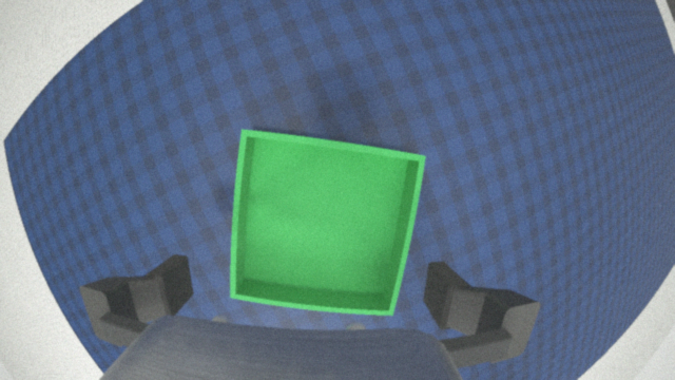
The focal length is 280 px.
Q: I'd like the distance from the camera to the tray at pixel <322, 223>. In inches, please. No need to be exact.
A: 8 inches.
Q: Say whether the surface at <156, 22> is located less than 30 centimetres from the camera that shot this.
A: Yep.
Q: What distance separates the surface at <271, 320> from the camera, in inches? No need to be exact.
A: 9 inches.
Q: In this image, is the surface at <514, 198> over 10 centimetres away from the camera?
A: Yep.
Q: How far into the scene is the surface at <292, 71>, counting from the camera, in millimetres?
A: 200 millimetres.
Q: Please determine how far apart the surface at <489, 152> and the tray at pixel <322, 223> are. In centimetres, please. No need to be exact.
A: 16 centimetres.
